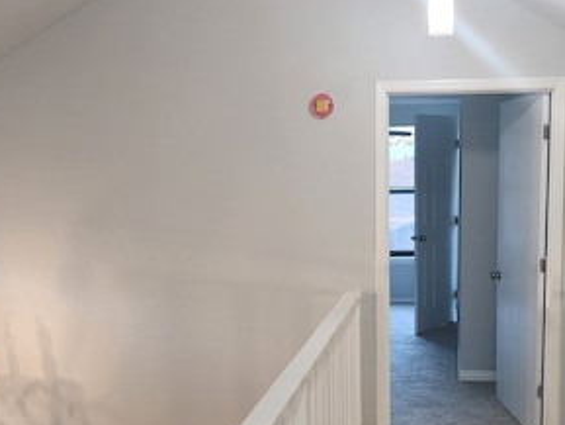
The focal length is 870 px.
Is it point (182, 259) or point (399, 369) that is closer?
point (182, 259)

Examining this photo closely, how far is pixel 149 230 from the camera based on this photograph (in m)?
4.82

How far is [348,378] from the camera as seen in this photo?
3.85 m

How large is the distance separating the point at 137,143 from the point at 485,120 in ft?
7.52

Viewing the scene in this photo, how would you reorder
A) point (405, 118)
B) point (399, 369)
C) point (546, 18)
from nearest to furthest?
point (546, 18) → point (399, 369) → point (405, 118)

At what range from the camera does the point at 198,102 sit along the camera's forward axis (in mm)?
4708

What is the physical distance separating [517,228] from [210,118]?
69.3 inches

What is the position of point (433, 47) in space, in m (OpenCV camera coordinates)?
(0.76, -0.82, 4.40)

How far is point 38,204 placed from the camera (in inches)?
195

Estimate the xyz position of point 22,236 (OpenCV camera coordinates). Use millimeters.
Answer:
(-1421, 139, 4971)

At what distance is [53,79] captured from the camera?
488 cm

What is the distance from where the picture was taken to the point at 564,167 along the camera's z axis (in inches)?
167

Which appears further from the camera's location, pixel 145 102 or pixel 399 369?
pixel 399 369

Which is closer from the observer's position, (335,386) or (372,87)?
(335,386)

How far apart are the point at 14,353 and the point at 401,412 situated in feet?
7.33

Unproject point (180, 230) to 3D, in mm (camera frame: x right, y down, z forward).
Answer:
(-543, 101, 4785)

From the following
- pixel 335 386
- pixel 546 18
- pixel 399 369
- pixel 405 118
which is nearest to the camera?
pixel 335 386

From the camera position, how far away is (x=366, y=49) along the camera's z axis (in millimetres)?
4476

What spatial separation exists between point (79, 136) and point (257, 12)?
3.84 ft

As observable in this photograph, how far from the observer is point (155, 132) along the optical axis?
4772 mm

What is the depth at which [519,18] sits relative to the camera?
169 inches

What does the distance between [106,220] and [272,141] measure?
103 centimetres

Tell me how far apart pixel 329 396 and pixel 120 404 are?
2.02 metres
